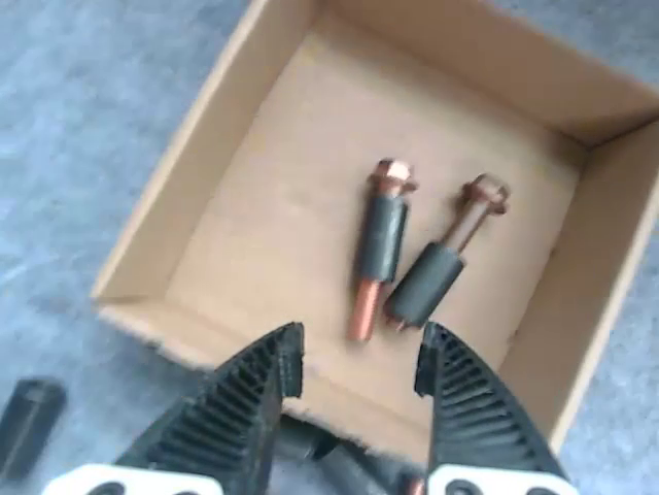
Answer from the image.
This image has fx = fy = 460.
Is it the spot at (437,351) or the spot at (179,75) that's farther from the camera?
The spot at (179,75) is more distant.
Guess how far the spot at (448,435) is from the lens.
The camera is 0.085 metres from the spot at (448,435).
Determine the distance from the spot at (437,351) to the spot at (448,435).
roughly 0.033 metres
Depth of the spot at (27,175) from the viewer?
Estimated at 0.190 metres.
